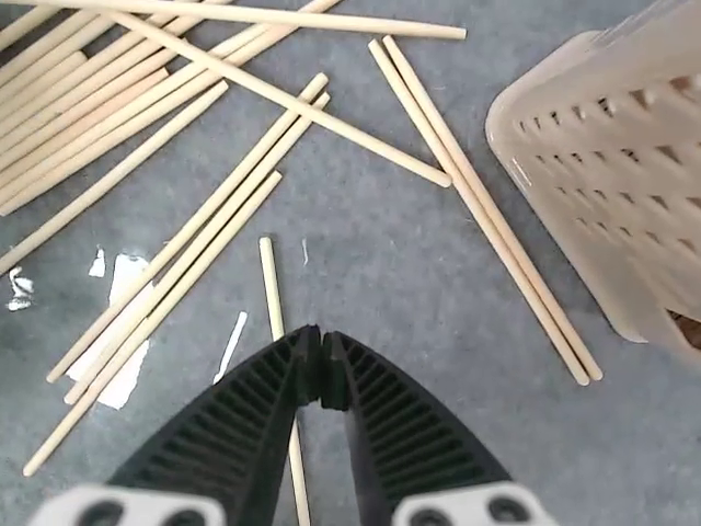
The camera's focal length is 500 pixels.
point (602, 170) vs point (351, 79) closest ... point (602, 170)
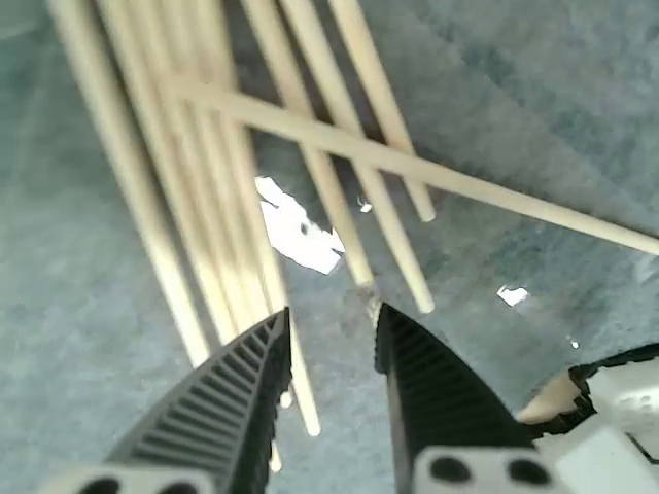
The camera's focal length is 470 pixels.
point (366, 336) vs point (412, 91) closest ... point (412, 91)
